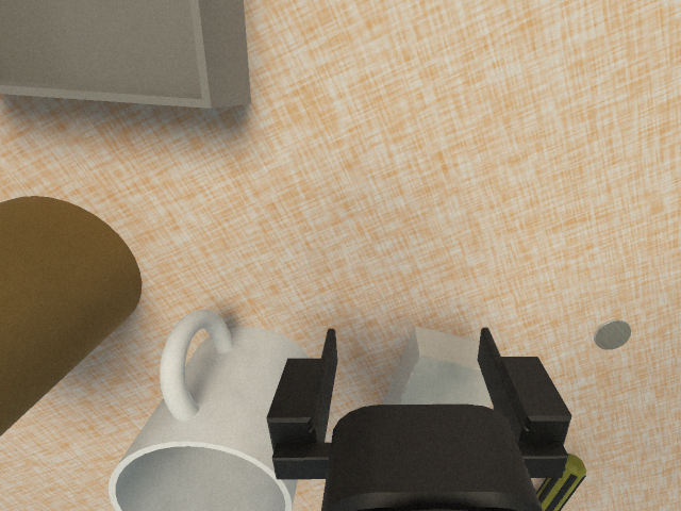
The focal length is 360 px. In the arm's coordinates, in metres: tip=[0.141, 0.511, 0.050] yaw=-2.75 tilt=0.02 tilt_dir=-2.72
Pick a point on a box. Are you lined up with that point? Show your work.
Box: at (438, 372)
Going straight down, the gripper lands at: (399, 281)
Error right in the picture ≈ 0.021 m
Error up in the picture ≈ -0.046 m
Picture right, in the arm's axes = (cos(yaw), sin(yaw)) = (cos(-2.75), sin(-2.75)) = (-0.924, -0.382)
Picture up, in the arm's axes = (-sin(yaw), cos(yaw)) = (0.382, -0.924)
Move = error right × picture right + error up × picture up = 0.021 × (-0.924, -0.382) + (-0.046) × (0.382, -0.924) = (-0.037, 0.034) m
Goal = tip + move = (0.141, 0.511) + (-0.037, 0.034) = (0.104, 0.545) m
Length of the move = √((-0.037)² + 0.034²) = 0.050 m
Lined up (within 0.02 m)? 0.050 ≥ 0.02, so no
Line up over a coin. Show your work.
Coin: at (612, 334)
Going straight down, the gripper lands at: (399, 281)
Error right in the picture ≈ 0.140 m
Error up in the picture ≈ -0.043 m
Picture right, in the arm's axes = (cos(yaw), sin(yaw)) = (cos(-2.75), sin(-2.75)) = (-0.924, -0.382)
Picture up, in the arm's axes = (-sin(yaw), cos(yaw)) = (0.382, -0.924)
Move = error right × picture right + error up × picture up = 0.140 × (-0.924, -0.382) + (-0.043) × (0.382, -0.924) = (-0.146, -0.014) m
Goal = tip + move = (0.141, 0.511) + (-0.146, -0.014) = (-0.005, 0.497) m
Length of the move = √((-0.146)² + (-0.014)²) = 0.147 m
Lined up already (within 0.02 m)? 0.147 ≥ 0.02, so no
